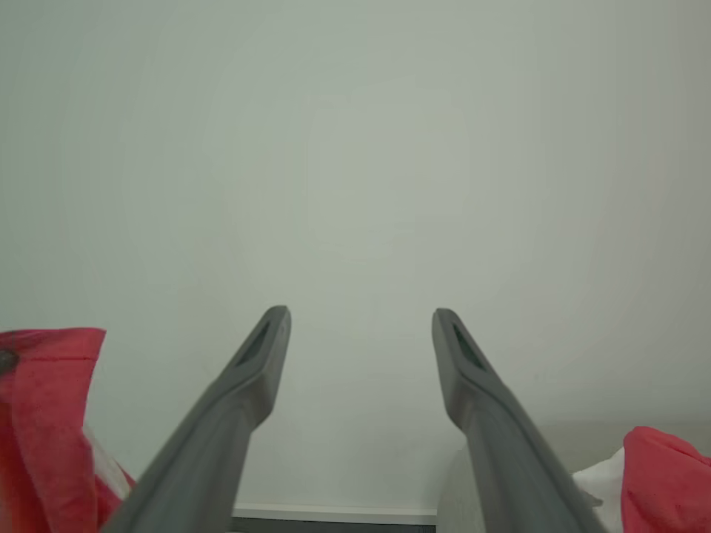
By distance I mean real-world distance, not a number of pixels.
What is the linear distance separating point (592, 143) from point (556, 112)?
2.79 inches

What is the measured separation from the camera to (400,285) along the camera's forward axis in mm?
602

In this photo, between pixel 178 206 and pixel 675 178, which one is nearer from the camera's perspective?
pixel 675 178

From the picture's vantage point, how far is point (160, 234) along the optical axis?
647mm

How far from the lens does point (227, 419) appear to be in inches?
2.65

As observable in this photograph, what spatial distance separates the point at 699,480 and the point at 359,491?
1.964ft

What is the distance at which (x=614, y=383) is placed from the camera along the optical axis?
574 mm

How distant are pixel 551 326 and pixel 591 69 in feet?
1.262

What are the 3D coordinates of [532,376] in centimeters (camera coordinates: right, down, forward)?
(30.0, 18.8, 59.2)

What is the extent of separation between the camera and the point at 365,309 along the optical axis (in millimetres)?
616

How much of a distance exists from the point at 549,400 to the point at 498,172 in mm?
397

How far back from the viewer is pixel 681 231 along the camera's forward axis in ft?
1.718

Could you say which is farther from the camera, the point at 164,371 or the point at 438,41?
the point at 164,371

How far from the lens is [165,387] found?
0.693 m

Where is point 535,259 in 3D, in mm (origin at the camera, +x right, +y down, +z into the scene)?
(283, -11, 564)

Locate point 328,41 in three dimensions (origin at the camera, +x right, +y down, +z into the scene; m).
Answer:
(-0.041, -0.335, 0.559)

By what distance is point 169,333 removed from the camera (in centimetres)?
67.4

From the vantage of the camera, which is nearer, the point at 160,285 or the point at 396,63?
the point at 396,63

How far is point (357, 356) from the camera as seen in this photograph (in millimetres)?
630

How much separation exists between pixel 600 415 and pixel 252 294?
2.119 feet

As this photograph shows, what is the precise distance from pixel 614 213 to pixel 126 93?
0.802m
